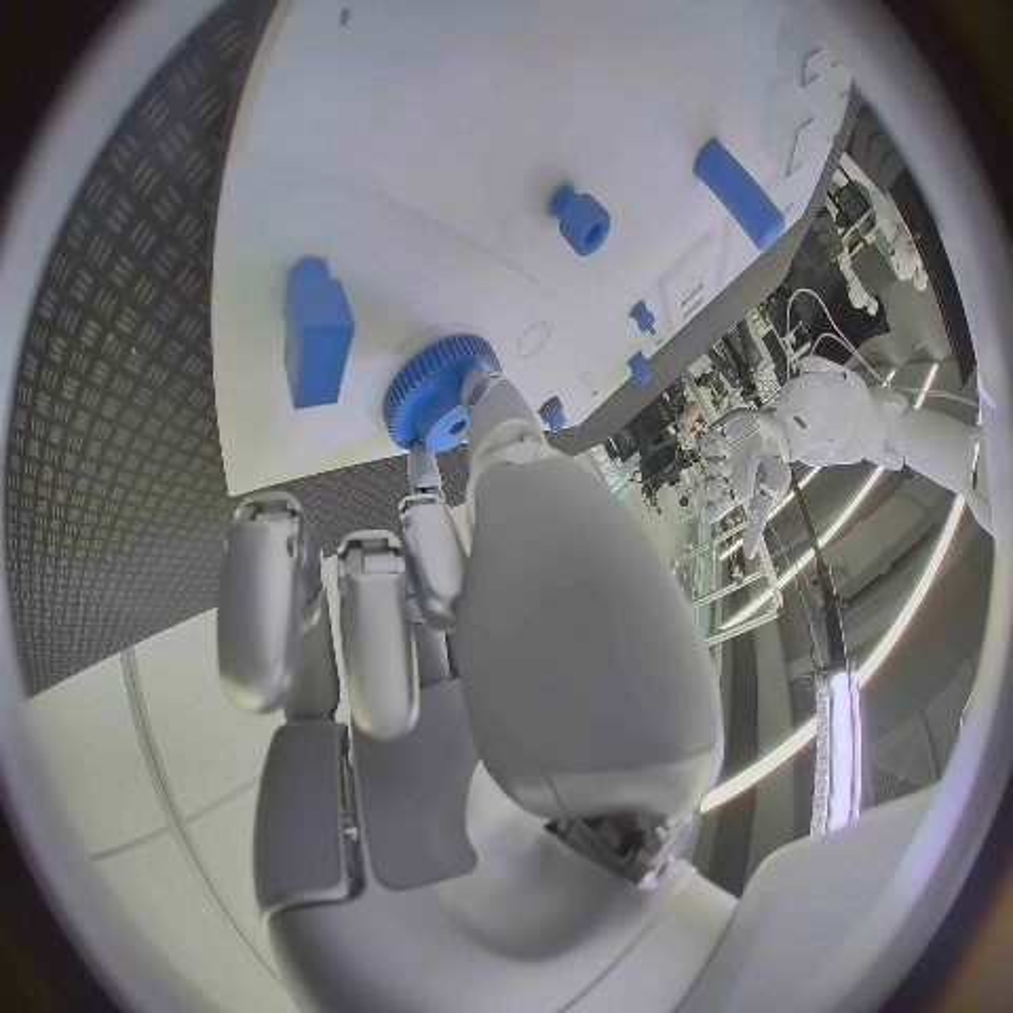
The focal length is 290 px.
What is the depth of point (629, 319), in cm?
19.2
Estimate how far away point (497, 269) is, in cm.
9.2
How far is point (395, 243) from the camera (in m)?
0.064
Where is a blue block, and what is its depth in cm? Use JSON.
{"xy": [317, 315], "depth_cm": 4.8}
